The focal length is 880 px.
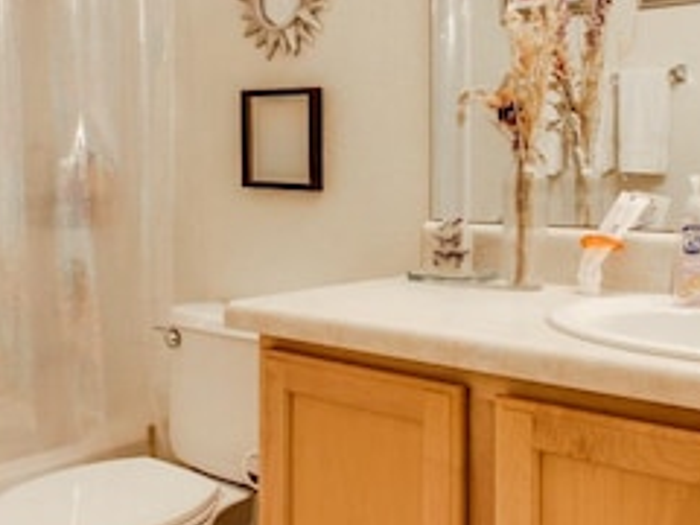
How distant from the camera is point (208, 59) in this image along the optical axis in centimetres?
219

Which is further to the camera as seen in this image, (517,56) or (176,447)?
(176,447)

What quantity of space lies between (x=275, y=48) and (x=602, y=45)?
2.58ft

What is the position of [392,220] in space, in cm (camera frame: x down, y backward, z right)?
(-9, -188, 8)

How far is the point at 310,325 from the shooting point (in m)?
1.29

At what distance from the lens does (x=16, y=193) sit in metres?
1.87

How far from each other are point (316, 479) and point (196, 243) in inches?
42.0

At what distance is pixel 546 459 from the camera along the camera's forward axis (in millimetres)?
1099

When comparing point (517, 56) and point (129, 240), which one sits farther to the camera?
point (129, 240)

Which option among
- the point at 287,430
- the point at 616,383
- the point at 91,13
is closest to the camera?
the point at 616,383

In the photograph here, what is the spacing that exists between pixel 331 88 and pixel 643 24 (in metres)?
0.69

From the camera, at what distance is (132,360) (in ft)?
7.22

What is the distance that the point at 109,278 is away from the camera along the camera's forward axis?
2.12m

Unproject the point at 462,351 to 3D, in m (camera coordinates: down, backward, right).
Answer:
(0.11, -1.14, 0.14)

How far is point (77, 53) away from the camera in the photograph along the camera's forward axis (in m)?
1.98

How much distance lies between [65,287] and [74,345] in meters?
0.14

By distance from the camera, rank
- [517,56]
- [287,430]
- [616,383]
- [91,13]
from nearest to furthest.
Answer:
[616,383]
[287,430]
[517,56]
[91,13]

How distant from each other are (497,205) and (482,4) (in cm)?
39

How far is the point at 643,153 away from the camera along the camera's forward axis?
1.56 metres

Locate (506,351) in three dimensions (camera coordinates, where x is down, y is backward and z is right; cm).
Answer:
(10, -110, 18)

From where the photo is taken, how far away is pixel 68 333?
2.05 m

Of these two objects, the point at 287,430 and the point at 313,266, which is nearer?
the point at 287,430

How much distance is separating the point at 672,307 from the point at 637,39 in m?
0.47
